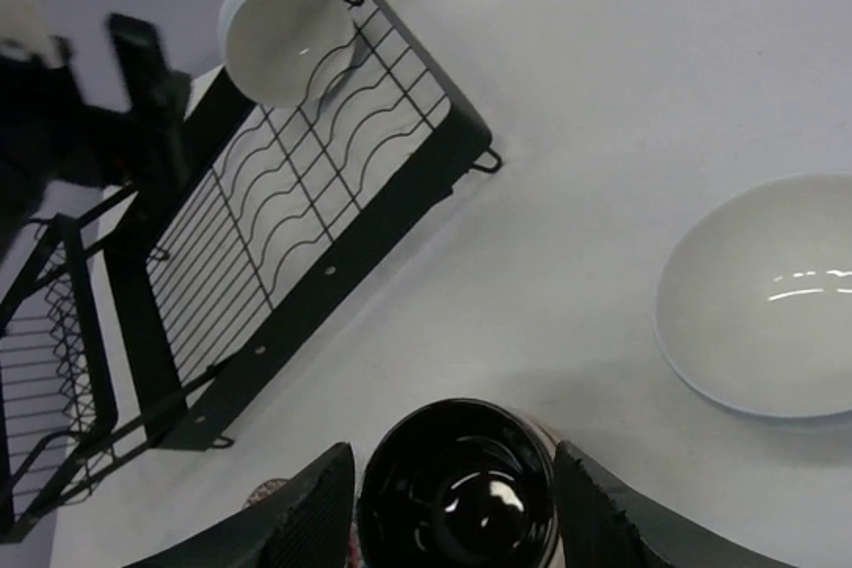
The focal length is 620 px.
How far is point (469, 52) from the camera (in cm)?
49.9
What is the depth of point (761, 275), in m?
0.31
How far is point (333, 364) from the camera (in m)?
0.53
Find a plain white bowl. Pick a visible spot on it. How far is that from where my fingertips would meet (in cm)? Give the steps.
Where the fingertips would meet: pixel (455, 438), depth ≈ 14.9 cm
Plain white bowl: pixel (286, 29), depth ≈ 54.0 cm
Forward = object depth − fingertip depth = 54.0 − 14.9 = 39.1 cm
Right of the fingertips ≈ -15.3 cm
Down from the fingertips ≈ -31.4 cm
Distance = √(forward² + right² + down²) = √(39.1² + (-15.3)² + (-31.4)²) = 52.4 cm
